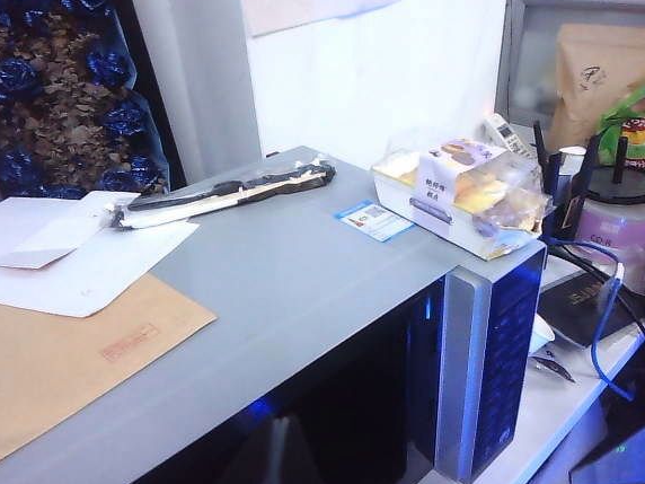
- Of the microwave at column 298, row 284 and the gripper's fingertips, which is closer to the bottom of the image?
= the gripper's fingertips
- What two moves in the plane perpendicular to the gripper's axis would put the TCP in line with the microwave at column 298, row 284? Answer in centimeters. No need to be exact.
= left: 2 and down: 15
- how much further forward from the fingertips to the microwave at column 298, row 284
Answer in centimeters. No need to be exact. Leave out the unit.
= 24
